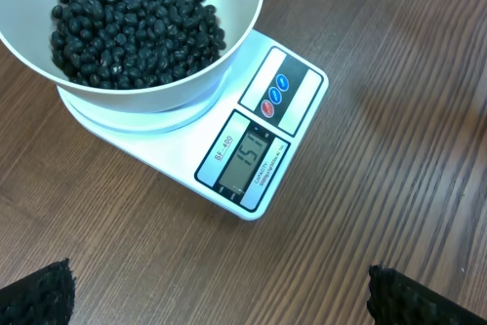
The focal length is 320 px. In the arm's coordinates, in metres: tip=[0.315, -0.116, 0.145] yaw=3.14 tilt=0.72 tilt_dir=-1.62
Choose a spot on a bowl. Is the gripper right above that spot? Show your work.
Bowl: pixel (18, 11)
Where the gripper would land: (216, 265)
Error right in the image: about -0.128 m
Error up in the image: about 0.153 m
Image right, in the arm's axes = (cos(yaw), sin(yaw)) = (cos(3.14), sin(3.14)) = (-1.000, 0.002)
Image up, in the arm's axes = (-sin(yaw), cos(yaw)) = (-0.002, -1.000)
Move = error right * image right + error up * image up = -0.128 * (-1.000, 0.002) + 0.153 * (-0.002, -1.000) = (0.128, -0.153) m
Goal = tip + move = (0.315, -0.116) + (0.128, -0.153) = (0.443, -0.269) m
Distance to move = sqrt(0.128^2 + (-0.153)^2) = 0.199 m
Lined up (within 0.02 m)? 0.199 >= 0.02, so no
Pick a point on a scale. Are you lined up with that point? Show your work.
Scale: pixel (220, 142)
Where the gripper would land: (216, 265)
Error right in the image: about 0.001 m
Error up in the image: about 0.095 m
Image right, in the arm's axes = (cos(yaw), sin(yaw)) = (cos(3.14), sin(3.14)) = (-1.000, 0.002)
Image up, in the arm's axes = (-sin(yaw), cos(yaw)) = (-0.002, -1.000)
Move = error right * image right + error up * image up = 0.001 * (-1.000, 0.002) + 0.095 * (-0.002, -1.000) = (-0.001, -0.095) m
Goal = tip + move = (0.315, -0.116) + (-0.001, -0.095) = (0.314, -0.211) m
Distance to move = sqrt((-0.001)^2 + (-0.095)^2) = 0.095 m
Lined up (within 0.02 m)? 0.095 >= 0.02, so no
